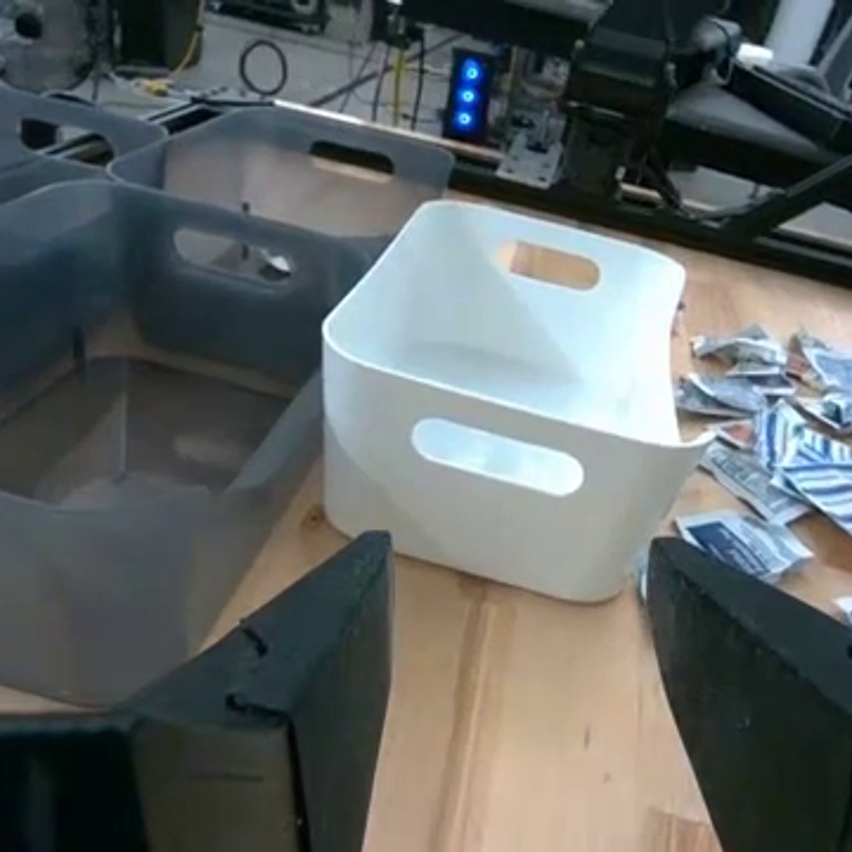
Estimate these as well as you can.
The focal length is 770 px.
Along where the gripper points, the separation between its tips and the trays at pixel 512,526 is 0.164 m.
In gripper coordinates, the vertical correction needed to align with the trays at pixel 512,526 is 0.076 m down.
